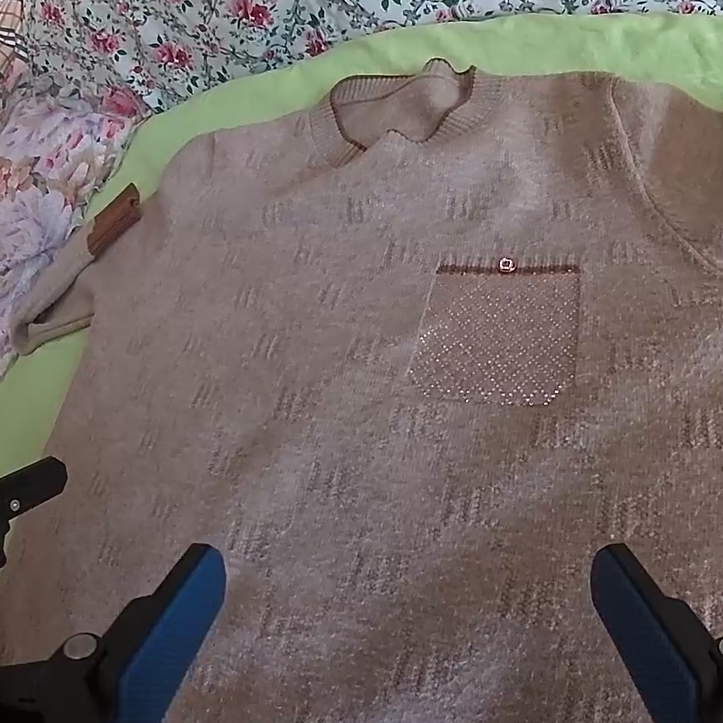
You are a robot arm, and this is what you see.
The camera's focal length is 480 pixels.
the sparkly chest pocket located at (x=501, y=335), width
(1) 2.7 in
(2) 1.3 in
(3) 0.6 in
1
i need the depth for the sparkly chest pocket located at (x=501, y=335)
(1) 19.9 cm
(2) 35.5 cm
1
